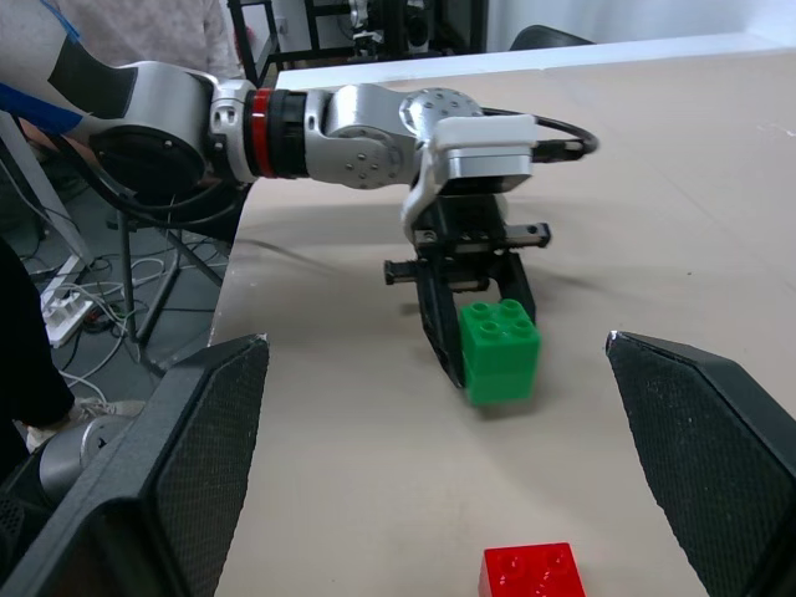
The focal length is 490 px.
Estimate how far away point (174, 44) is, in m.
1.000
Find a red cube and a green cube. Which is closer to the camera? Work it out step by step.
Red cube: at (531, 571), depth ≈ 16.2 cm
Green cube: at (501, 341), depth ≈ 22.4 cm
Comparison: 16.2 < 22.4
Closer: red cube
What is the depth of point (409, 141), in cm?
29.4
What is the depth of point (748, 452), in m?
0.063
